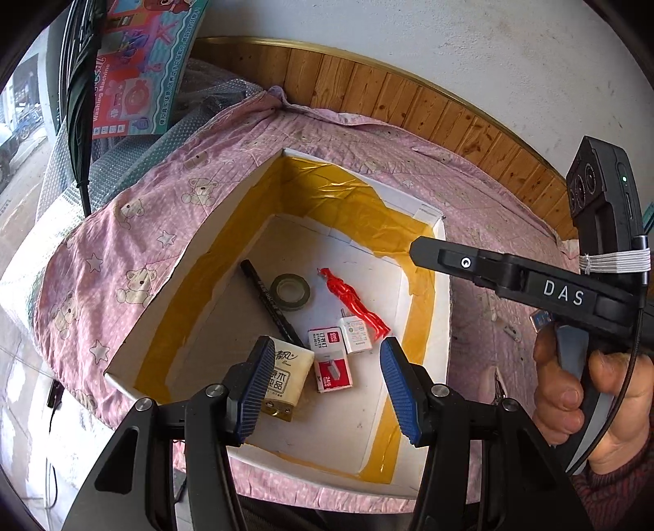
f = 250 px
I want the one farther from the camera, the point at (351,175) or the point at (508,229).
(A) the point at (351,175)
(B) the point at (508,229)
B
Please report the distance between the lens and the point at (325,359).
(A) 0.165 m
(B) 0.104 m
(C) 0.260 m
C
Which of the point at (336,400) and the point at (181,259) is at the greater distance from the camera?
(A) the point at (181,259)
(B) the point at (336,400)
B
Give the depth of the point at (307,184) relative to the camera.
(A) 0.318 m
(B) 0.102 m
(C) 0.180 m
A
